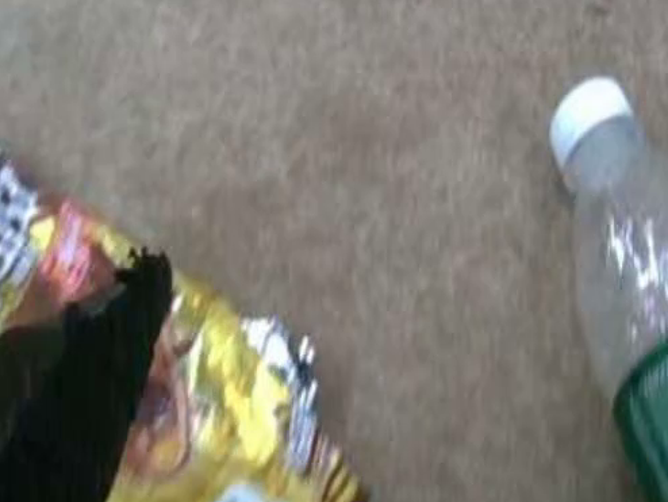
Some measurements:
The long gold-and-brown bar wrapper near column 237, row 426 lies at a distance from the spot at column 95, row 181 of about 11.4 centimetres.
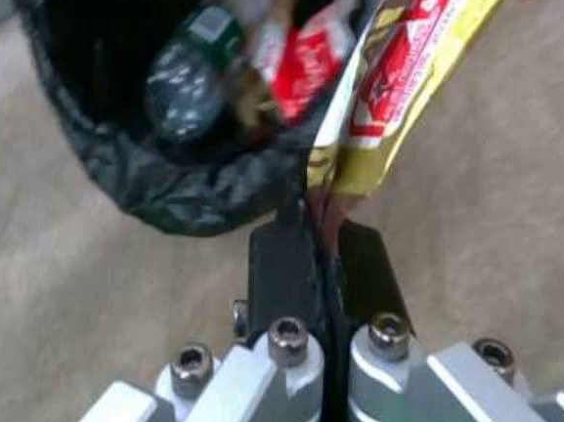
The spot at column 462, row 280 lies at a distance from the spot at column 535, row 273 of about 6.8 centimetres.
